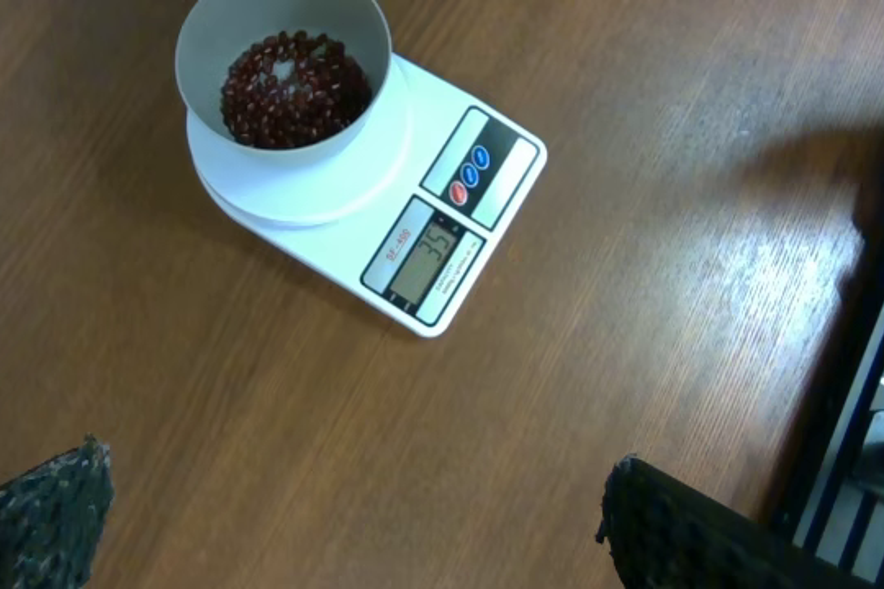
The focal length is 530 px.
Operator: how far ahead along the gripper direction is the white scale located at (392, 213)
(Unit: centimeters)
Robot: That'd be 25.6 centimeters.
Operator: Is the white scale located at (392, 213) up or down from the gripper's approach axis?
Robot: The gripper should go down.
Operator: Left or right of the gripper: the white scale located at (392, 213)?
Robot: Right for the white scale located at (392, 213).
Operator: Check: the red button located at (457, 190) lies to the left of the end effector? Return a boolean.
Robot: False
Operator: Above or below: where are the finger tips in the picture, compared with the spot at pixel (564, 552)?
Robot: The finger tips appear above the spot at pixel (564, 552) in the picture.
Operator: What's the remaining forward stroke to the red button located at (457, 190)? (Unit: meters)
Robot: The red button located at (457, 190): 0.268 meters.
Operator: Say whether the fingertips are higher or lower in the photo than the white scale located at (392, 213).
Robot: The fingertips are lower in the photo.
